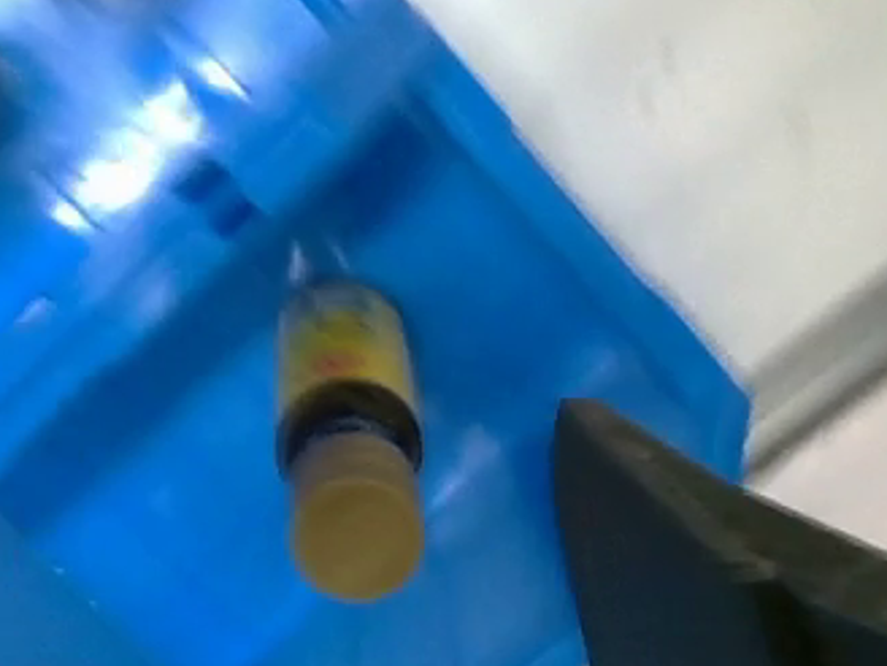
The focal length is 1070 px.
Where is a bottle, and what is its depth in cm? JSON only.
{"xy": [350, 437], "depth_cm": 23.7}
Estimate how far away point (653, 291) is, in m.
0.307
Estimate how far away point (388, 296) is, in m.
0.360
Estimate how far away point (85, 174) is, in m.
0.353
